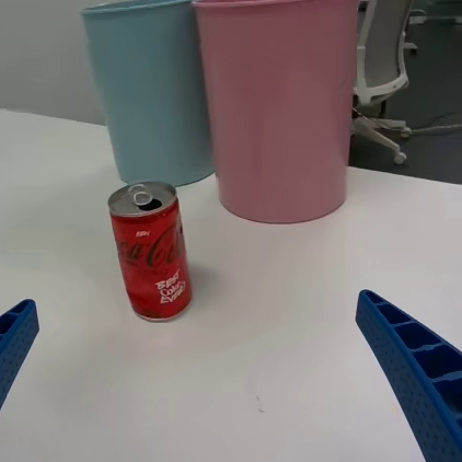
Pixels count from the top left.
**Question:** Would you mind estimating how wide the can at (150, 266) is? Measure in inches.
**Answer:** Around 2.1 inches.

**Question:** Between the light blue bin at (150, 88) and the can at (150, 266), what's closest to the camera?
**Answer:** The can.

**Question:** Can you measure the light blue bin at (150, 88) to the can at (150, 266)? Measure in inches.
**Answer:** Around 9.8 inches.

